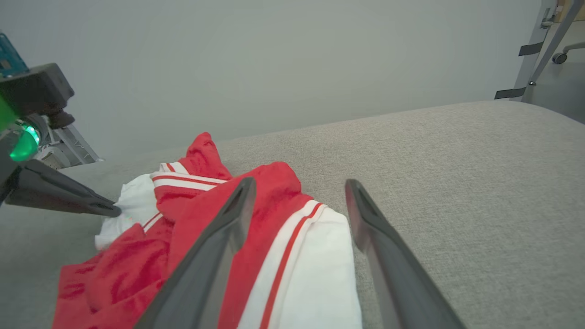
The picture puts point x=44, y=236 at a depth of 0.232 m.
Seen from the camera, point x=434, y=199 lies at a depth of 0.185 m.
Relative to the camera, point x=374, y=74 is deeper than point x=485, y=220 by 0.308 m.
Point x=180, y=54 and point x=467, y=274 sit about 0.572 m from each other.
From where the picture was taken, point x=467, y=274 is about 0.136 m away.
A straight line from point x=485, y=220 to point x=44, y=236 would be 0.421 m long.
